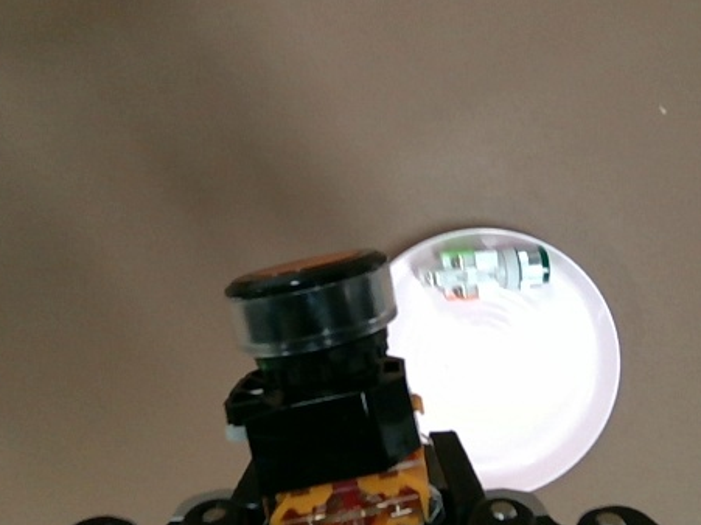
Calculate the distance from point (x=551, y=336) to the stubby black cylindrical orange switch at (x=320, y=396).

Estimated: 32.4 cm.

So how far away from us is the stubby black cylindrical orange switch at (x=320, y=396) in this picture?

It's roughly 11.6 cm from the lens.

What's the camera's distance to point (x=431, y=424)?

About 41.8 cm.

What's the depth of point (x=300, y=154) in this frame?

The depth is 40.5 cm.

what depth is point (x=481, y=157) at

39.8 cm, roughly.

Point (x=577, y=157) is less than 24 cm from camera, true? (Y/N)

N

